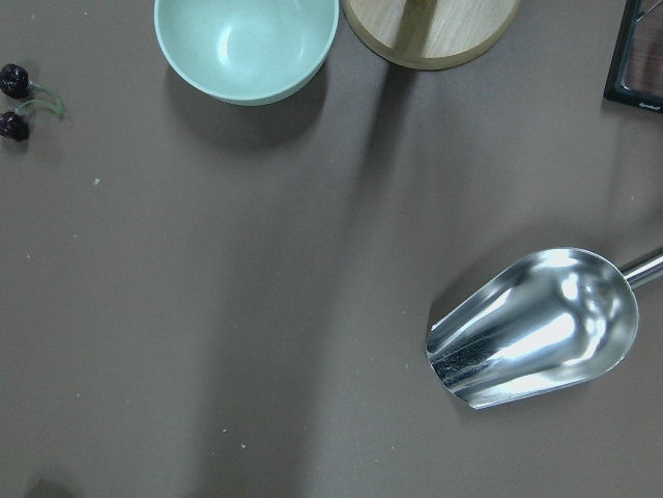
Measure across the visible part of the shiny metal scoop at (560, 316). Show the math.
Real span ≈ 15.1 cm
Opposite edges: (427, 354), (634, 296)
Span in the image = √((634 − 427)² + (354 − 296)²) = 215 px
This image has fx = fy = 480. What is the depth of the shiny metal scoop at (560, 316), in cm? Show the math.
Depth = focal length × real span ÷ span in the image = 480 × 15.1 ÷ 215 = 33.7 cm
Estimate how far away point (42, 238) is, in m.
0.397
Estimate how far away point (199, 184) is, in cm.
39.5
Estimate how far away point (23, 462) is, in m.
0.385
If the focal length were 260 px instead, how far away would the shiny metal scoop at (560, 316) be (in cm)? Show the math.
Depth = focal length × real span ÷ span in the image = 260 × 15.1 ÷ 215 = 18.3 cm
